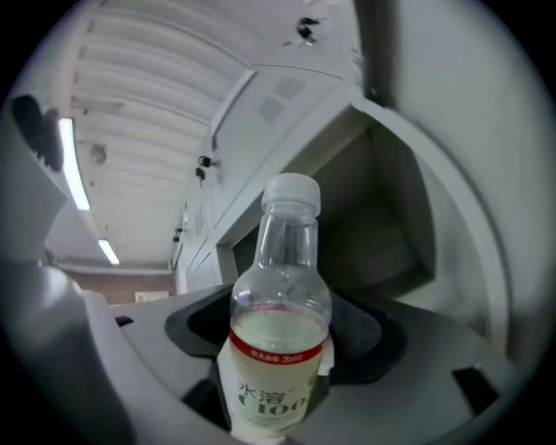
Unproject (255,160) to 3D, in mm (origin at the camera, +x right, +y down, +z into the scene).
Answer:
(-29, -74, 147)

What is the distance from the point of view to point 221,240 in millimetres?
192

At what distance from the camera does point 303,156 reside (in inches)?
4.24

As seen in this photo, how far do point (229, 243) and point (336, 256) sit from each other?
389 mm

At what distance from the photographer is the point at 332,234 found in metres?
0.469

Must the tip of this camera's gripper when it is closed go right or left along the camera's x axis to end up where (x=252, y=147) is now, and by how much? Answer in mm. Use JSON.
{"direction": "left", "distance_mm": 30}

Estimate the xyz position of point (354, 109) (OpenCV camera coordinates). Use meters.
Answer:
(0.059, -0.088, 0.076)

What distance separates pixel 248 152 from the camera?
0.162 m

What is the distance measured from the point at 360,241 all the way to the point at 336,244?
0.287ft

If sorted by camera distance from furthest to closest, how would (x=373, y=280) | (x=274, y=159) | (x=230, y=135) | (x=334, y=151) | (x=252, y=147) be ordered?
(x=373, y=280) > (x=230, y=135) > (x=252, y=147) > (x=274, y=159) > (x=334, y=151)

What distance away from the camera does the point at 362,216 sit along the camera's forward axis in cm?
40.1

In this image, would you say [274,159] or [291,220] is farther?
[274,159]

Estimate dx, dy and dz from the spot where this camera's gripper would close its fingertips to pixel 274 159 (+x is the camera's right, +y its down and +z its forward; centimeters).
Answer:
(0.1, -11.7, 1.9)

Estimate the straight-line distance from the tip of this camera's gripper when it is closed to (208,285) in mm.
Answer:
178

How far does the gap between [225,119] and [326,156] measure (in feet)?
1.014

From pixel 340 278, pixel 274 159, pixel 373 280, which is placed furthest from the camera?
pixel 340 278

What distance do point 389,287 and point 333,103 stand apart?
0.489 meters

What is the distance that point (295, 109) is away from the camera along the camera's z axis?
0.111m

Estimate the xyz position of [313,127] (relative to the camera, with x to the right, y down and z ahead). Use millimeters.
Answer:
(28, -81, 96)

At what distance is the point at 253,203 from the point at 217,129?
302mm

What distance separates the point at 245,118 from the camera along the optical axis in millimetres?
186

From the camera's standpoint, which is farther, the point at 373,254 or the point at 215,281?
the point at 373,254

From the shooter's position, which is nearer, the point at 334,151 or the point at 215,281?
the point at 334,151

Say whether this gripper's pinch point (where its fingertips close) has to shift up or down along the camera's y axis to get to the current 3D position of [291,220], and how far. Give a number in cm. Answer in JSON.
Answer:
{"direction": "up", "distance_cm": 5.4}

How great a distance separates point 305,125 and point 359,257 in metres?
0.433

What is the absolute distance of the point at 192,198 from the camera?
0.372 meters

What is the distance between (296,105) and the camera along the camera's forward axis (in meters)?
0.111
